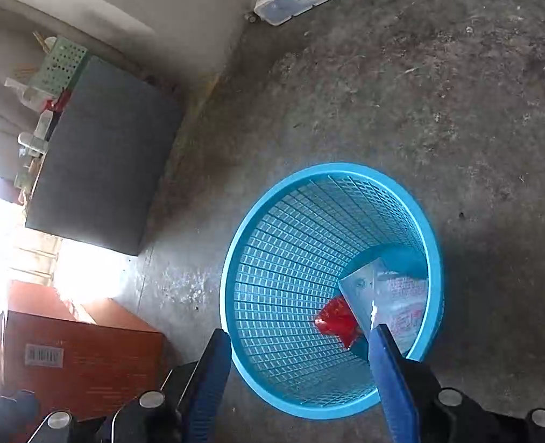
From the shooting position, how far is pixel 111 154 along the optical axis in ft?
3.062

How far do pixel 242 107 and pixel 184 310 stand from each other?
55.1 cm

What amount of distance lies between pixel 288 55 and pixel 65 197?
742mm

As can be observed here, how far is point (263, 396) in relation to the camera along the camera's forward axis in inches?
11.88

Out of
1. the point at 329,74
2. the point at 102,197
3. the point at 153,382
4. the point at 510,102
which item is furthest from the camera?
the point at 102,197

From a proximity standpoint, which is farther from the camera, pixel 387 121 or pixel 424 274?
pixel 387 121

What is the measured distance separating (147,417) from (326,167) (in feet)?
0.972

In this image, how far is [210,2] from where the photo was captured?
3.107 ft

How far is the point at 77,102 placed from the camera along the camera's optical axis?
82.6 centimetres

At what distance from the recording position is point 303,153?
0.662 m

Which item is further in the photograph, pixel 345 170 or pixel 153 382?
pixel 153 382

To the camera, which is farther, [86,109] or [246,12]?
[246,12]

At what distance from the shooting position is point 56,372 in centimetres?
59.8

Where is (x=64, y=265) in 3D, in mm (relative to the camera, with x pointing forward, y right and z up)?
(1771, -1310, -240)

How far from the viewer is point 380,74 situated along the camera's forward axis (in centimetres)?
59.4

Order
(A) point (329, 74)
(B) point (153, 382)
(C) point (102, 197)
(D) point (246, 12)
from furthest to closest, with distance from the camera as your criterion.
1. (D) point (246, 12)
2. (C) point (102, 197)
3. (B) point (153, 382)
4. (A) point (329, 74)

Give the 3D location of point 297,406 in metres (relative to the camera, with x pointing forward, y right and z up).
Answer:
(0.273, 0.021, -0.171)

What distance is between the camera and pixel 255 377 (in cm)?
32.1

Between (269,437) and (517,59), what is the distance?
2.674 feet

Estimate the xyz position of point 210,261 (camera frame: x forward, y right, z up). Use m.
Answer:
(0.758, -0.145, -0.091)

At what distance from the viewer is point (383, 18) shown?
0.636 metres

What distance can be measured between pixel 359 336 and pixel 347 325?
0.090 feet

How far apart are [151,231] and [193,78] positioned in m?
0.547
